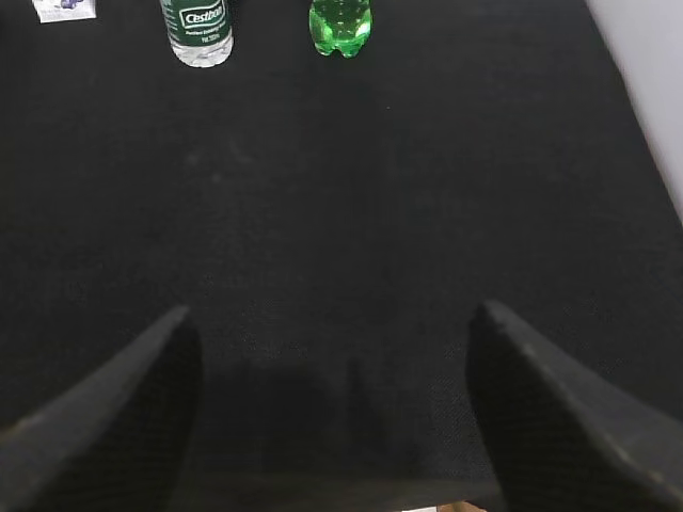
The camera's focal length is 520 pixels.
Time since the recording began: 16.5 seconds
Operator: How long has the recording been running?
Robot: 16.5 seconds
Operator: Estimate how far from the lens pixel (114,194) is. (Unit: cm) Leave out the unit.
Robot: 39.5
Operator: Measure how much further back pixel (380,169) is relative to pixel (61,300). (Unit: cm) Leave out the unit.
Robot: 8.0
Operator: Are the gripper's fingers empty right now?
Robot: Yes, they look empty
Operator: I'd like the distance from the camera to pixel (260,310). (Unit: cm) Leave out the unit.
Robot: 35.2
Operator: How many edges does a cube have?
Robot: A cube has twelve edges.
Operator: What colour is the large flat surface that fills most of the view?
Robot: Black
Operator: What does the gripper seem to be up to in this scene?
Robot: Possibly approaching items on a table
